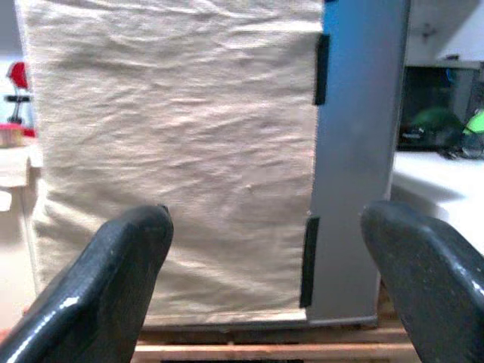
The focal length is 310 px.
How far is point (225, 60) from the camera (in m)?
0.322
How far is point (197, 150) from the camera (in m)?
0.345
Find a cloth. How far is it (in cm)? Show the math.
Location: (174, 103)
Opposite edges: (44, 162), (312, 162)
Size in pixels = 312 - 44 = 268 px
Real size ≈ 30.9 cm
Depth = focal length * real size / size in pixels = 310 * 30.9 / 268 = 35.7 cm
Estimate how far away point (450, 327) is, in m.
0.063
